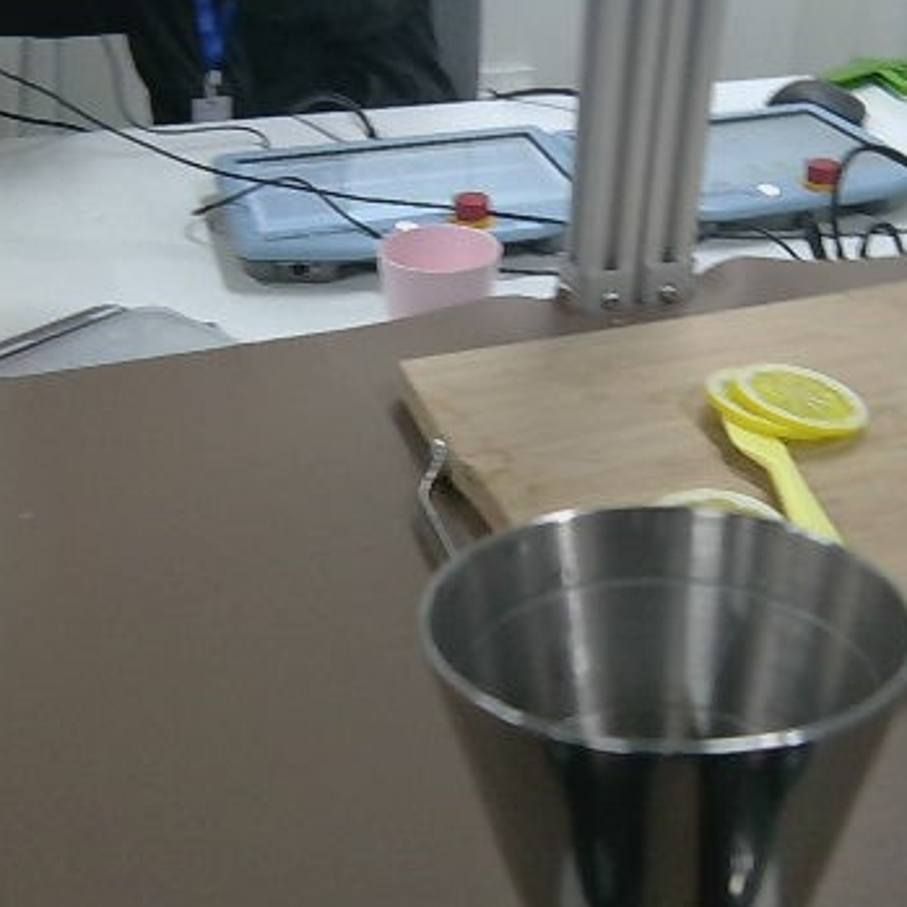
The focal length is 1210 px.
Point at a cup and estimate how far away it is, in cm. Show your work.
Location: (440, 263)
Edges: (380, 277), (499, 251)
Span in the image = √((499 − 380)² + (277 − 251)²) = 122 px
Actual span ≈ 7.7 cm
Depth = focal length × actual span ÷ span in the image = 1210 × 7.7 ÷ 122 = 76.4 cm
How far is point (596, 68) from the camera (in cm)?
56.7
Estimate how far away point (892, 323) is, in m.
0.59
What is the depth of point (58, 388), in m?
0.54
